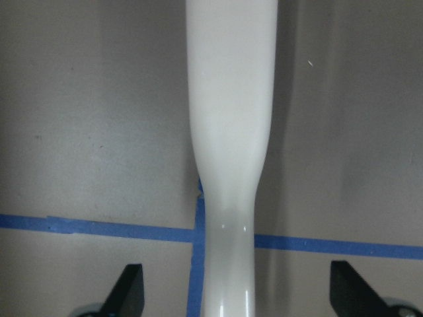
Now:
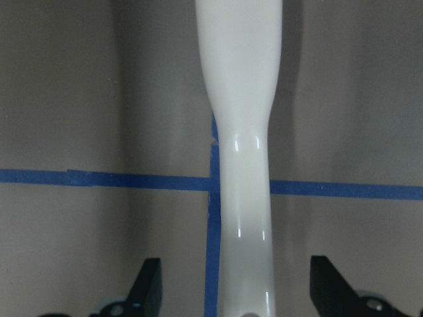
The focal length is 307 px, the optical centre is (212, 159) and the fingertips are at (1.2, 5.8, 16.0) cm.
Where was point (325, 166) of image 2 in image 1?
[311, 223]
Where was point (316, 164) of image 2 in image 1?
[302, 220]
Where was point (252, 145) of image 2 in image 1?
[239, 211]
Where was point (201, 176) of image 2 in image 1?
[185, 227]
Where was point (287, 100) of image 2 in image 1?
[275, 158]
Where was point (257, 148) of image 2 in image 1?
[244, 213]
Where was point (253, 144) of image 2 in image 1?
[240, 210]
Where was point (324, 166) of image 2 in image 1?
[310, 223]
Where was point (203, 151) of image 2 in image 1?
[189, 204]
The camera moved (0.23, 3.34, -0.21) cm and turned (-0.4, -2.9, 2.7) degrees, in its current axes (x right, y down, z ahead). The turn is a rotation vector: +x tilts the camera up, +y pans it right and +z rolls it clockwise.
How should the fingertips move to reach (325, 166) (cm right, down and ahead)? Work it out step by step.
In image 1: (311, 223)
Lens distortion: small
With the camera's turn undone = (311, 223) rotated by (0.4, 2.9, -2.7) degrees = (331, 217)
Shift in y = 217 - 166 = 51 px
Pixels from centre = 217 - 159 = 58 px
Depth = (focal length * move down - pixels from centre * move ahead) / shift = (307 * 3.34 - 58 * (-0.21)) / 51 = (1025.38 - (-12.18)) / 51 = 1037.56 / 51 = 20.3 cm
Right of the camera = (x - centre x) * depth / focal length = (325 - 212) * 20.3 / 307 = 7.5 cm
Down from the camera = (y - centre y) * depth / focal length = (166 - 159) * 20.3 / 307 = 0.5 cm
Offset = (right, down, depth) - fingertips = (7.5, 0.5, 20.3) - (1.2, 5.8, 16.0) = (6.3, -5.3, 4.3) cm
Between the fingers? no
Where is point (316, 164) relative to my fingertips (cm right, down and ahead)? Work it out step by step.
In image 1: (302, 220)
Lens distortion: small
With the camera's turn undone = (302, 220) rotated by (0.4, 2.9, -2.7) degrees = (322, 214)
Shift in y = 214 - 164 = 50 px
Pixels from centre = 214 - 159 = 55 px
Depth = (focal length * move down - pixels from centre * move ahead) / shift = (307 * 3.34 - 55 * (-0.21)) / 50 = (1025.38 - (-11.55)) / 50 = 1036.93 / 50 = 20.7 cm
Right of the camera = (x - centre x) * depth / focal length = (316 - 212) * 20.7 / 307 = 7.0 cm
Down from the camera = (y - centre y) * depth / focal length = (164 - 159) * 20.7 / 307 = 0.3 cm
Offset = (right, down, depth) - fingertips = (7.0, 0.3, 20.7) - (1.2, 5.8, 16.0) = (5.8, -5.5, 4.7) cm
Between the fingers? no
